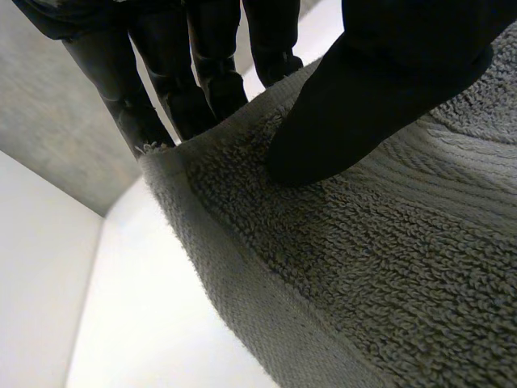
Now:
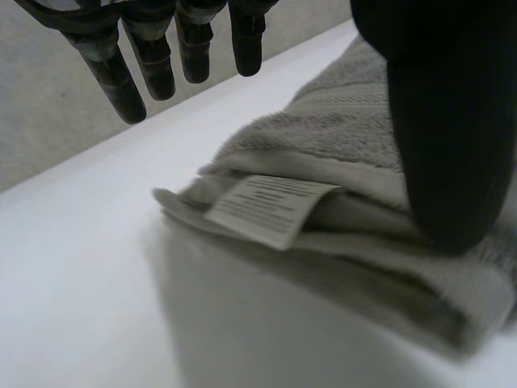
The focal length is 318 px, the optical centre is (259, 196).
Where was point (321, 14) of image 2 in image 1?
out of view
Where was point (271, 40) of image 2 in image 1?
out of view
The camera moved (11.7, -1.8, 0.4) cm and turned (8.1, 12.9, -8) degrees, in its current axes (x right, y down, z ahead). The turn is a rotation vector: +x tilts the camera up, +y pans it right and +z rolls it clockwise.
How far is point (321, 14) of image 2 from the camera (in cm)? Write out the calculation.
Same point in image 1: out of view, so can't triangulate
Depth by eye ≈ 72.0 cm
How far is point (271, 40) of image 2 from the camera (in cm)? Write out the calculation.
Same point in image 1: out of view, so can't triangulate
Depth by eye ≈ 68.8 cm
